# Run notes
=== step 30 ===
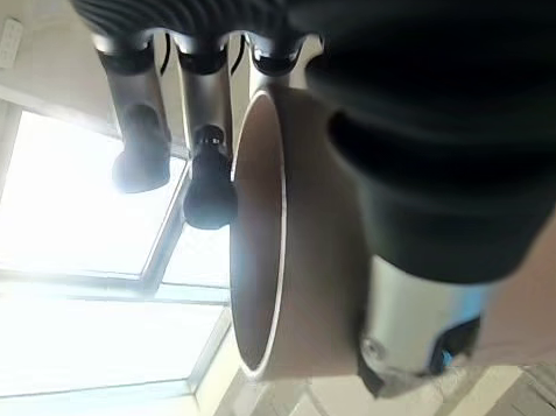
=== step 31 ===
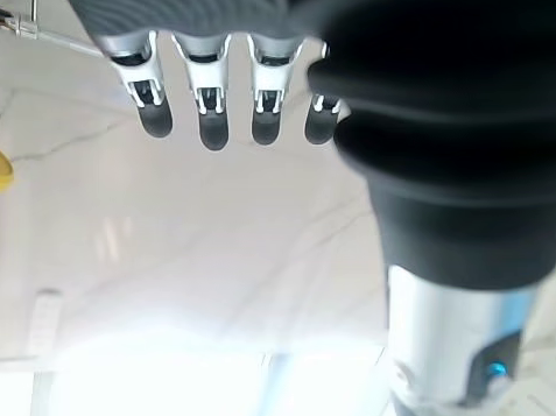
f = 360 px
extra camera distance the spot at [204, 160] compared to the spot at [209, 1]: 38.3 inches.
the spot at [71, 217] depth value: 37.2 inches.
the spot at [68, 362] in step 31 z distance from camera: 43.2 inches.
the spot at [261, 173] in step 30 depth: 6.4 inches.
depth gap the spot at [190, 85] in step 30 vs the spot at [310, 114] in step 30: 0.8 inches.
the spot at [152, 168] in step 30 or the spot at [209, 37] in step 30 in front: The spot at [209, 37] in step 30.
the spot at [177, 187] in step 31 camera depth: 40.7 inches.
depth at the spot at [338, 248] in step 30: 3.7 inches.
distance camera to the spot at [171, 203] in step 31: 41.1 inches.
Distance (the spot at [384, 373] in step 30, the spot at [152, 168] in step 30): 3.7 inches.
